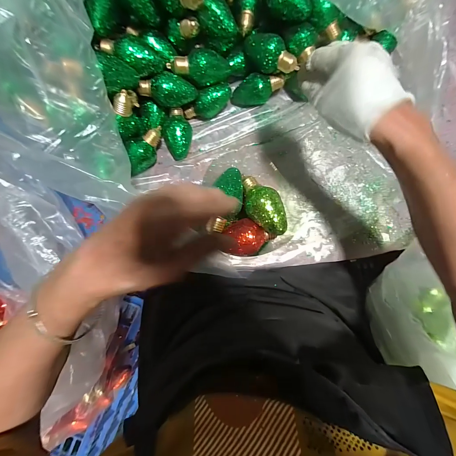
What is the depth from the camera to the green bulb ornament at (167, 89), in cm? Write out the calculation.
Opposite edges: (143, 80), (185, 105)
True size parallel to the image plane ≈ 8.3 cm
Size in the image = sqrt((185 - 143)^2 + (105 - 80)^2) = 49 px
Focal length ≈ 230 px
Depth = focal length * true size / size in the image = 230 * 8.3 / 49 = 39.0 cm
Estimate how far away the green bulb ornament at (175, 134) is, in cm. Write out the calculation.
Opposite edges: (169, 112), (189, 152)
True size parallel to the image plane ≈ 8.1 cm
Size in the image = sqrt((189 - 169)^2 + (152 - 112)^2) = 45 px
Depth = focal length * true size / size in the image = 230 * 8.1 / 45 = 41.4 cm
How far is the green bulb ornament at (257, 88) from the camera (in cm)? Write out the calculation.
Opposite edges: (231, 102), (284, 79)
True size parallel to the image plane ≈ 10.8 cm
Size in the image = sqrt((284 - 231)^2 + (102 - 79)^2) = 58 px
Depth = focal length * true size / size in the image = 230 * 10.8 / 58 = 42.8 cm
